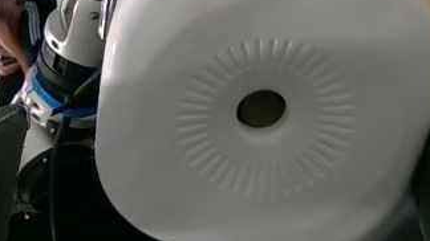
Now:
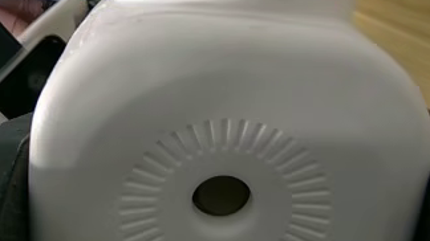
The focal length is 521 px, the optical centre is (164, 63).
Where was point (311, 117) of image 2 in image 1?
moved
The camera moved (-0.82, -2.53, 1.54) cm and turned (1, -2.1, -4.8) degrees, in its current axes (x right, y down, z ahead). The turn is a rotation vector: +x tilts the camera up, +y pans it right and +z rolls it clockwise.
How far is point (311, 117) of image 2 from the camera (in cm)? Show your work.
Same point in image 1: it moved, so can't triangulate
Estimated depth: about 6.7 cm
